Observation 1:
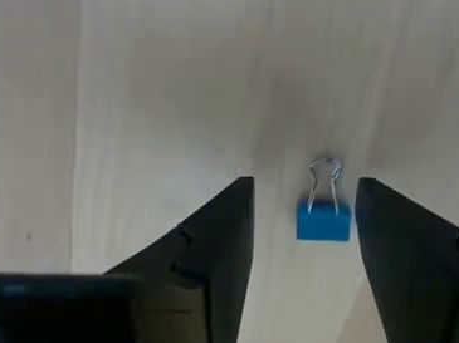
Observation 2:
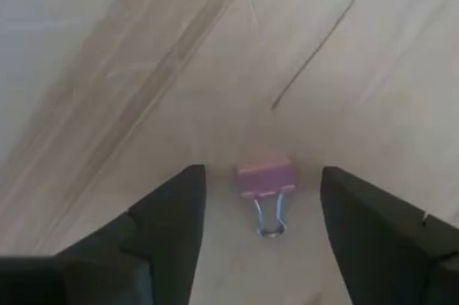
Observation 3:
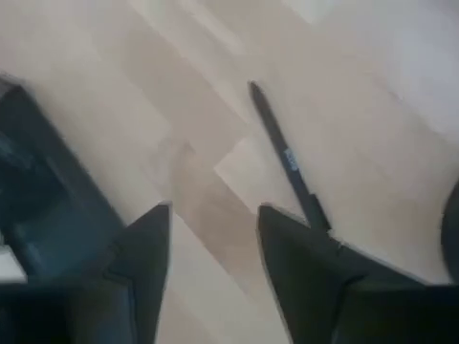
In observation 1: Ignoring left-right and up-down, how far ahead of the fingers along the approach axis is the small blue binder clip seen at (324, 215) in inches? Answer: 0.4
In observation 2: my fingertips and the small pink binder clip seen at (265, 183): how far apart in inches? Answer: 0.3
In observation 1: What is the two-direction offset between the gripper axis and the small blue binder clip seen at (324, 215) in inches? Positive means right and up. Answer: [+0.3, -0.5]
